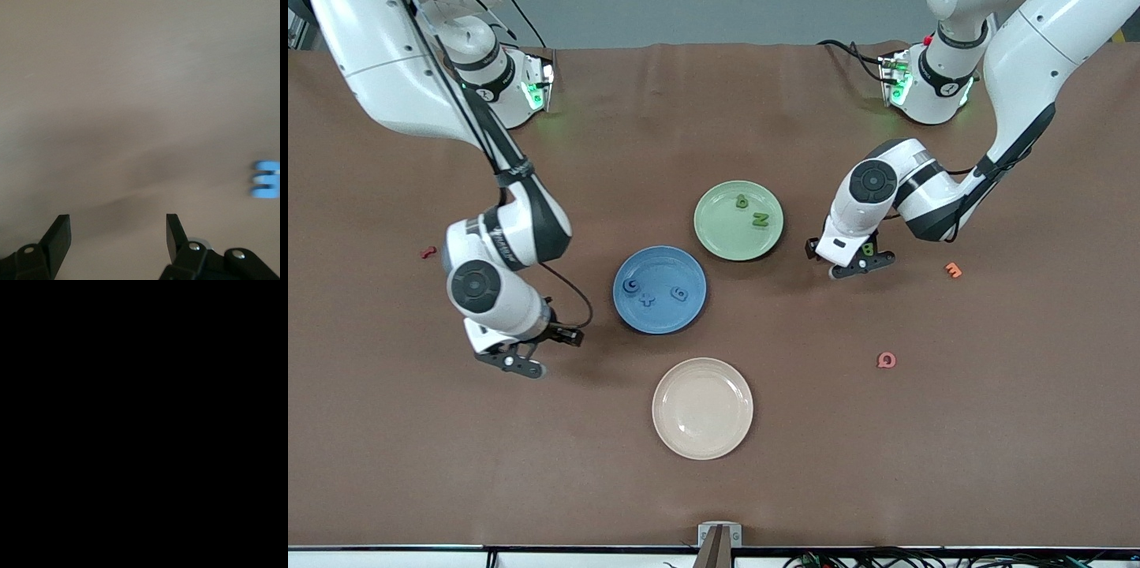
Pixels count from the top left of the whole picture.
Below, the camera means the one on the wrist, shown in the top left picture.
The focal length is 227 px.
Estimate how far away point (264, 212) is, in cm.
22.9
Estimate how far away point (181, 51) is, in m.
0.199
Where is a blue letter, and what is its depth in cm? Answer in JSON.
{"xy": [268, 179], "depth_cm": 21.7}
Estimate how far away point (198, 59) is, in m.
0.200
